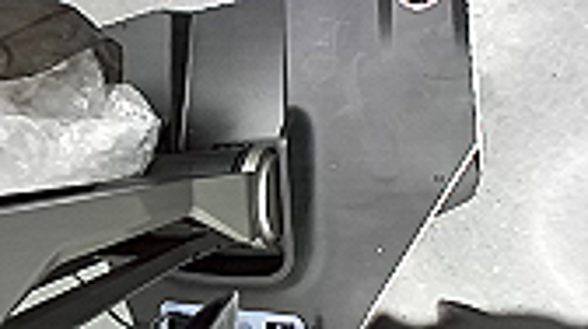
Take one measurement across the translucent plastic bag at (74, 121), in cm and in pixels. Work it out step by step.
Physical size ≈ 12.0 cm
Endpoints: (66, 61), (83, 178)
Size in the image = √((83 − 66)² + (178 − 61)²) = 118 px
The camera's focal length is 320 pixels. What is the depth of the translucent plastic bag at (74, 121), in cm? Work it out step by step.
Depth = focal length × physical size / size in the image = 320 × 12.0 / 118 = 32.5 cm
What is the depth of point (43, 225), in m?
0.157
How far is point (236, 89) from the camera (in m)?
0.481
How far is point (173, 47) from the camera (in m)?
0.495
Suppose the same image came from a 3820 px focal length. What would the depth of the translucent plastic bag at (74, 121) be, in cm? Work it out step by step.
Depth = focal length × physical size / size in the image = 3820 × 12.0 / 118 = 388.5 cm
